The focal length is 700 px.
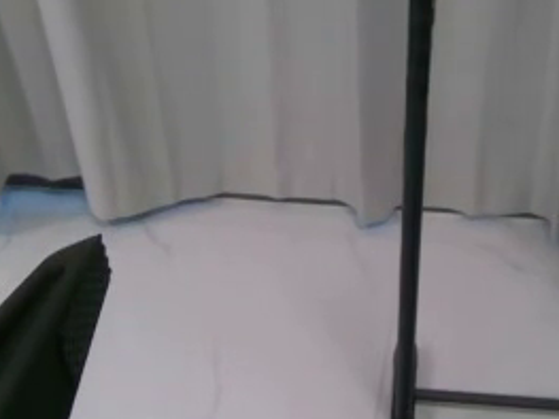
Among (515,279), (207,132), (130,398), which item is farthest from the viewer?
(207,132)

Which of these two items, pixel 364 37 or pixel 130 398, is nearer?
pixel 130 398

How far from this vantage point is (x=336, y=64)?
1437mm

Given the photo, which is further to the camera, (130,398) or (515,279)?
(515,279)

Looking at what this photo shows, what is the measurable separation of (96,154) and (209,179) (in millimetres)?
292

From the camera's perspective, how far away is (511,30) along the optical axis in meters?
1.357

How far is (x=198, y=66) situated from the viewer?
1.488m

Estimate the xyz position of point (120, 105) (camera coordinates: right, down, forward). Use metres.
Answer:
(-0.320, -0.207, 1.443)

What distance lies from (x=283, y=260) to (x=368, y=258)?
7.02 inches

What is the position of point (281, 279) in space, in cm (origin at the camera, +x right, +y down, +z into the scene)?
(0.5, 14.4, 139.0)

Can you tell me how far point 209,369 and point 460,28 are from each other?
812 millimetres

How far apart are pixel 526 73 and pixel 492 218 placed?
337 millimetres

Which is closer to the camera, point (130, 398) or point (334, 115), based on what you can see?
point (130, 398)

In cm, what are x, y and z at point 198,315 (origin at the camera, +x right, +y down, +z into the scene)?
(-15.0, 20.2, 129.6)

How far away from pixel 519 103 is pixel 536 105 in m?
0.036

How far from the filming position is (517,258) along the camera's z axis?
4.698 ft

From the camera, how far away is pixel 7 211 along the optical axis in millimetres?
1608

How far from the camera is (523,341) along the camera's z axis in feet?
3.954

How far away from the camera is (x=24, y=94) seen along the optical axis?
4.822 ft

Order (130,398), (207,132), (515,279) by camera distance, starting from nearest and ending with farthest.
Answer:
(130,398), (515,279), (207,132)

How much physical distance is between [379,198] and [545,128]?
37.7 centimetres

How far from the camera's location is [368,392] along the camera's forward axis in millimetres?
1111

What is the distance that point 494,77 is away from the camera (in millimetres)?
1415
